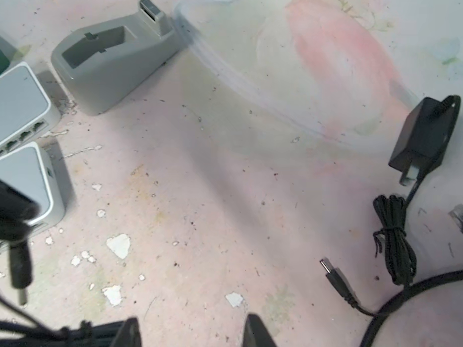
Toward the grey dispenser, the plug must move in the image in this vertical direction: up.
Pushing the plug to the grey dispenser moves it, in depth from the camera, farther
